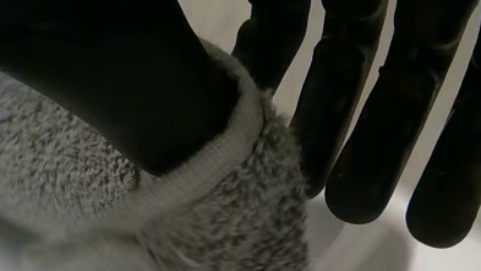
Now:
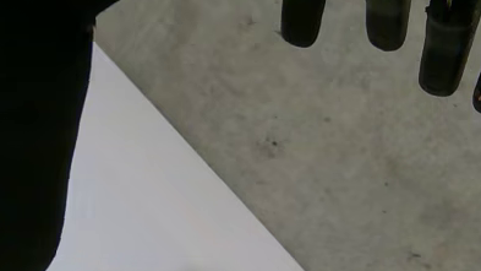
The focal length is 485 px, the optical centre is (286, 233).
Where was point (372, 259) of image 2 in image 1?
out of view
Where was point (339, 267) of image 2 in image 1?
out of view
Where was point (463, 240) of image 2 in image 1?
out of view
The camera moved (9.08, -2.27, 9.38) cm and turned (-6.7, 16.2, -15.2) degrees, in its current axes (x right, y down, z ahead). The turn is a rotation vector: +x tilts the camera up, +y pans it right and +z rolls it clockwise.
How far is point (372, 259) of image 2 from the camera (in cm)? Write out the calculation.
Match in image 1: out of view, so can't triangulate
Depth ≈ 55.2 cm
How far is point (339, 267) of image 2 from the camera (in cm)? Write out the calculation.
Match in image 1: out of view, so can't triangulate
Depth ≈ 56.7 cm
